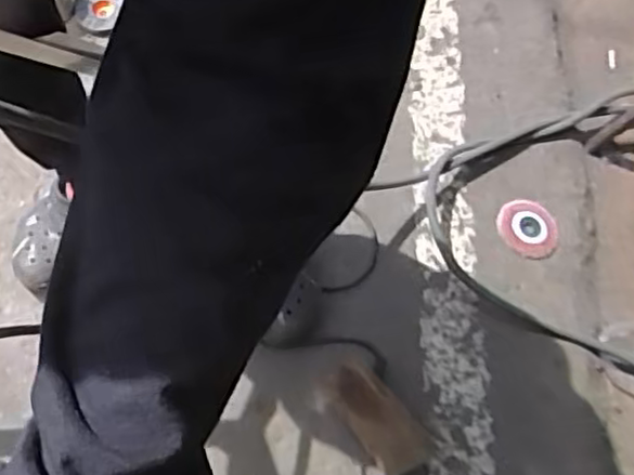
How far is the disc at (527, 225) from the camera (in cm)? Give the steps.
Edge pixels: (497, 229), (558, 229)
Real size ≈ 9.5 cm
Size in pixels = 558 − 497 = 61 px
Focal length ≈ 720 px
Distance = focal length × real size / size in pixels = 720 × 9.5 / 61 = 112.1 cm
